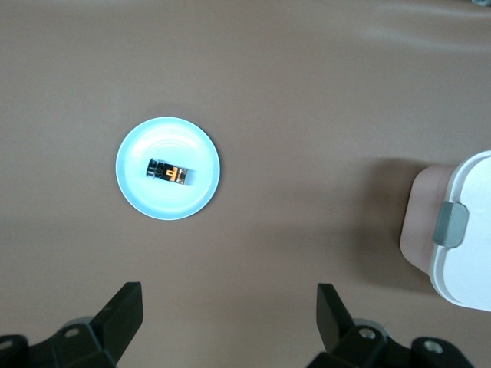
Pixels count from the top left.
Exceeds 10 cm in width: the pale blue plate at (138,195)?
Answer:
Yes.
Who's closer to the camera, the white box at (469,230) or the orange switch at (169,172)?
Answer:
The white box.
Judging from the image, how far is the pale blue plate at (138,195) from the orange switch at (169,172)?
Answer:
8.4 cm.
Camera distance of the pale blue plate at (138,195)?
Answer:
54.8 cm.
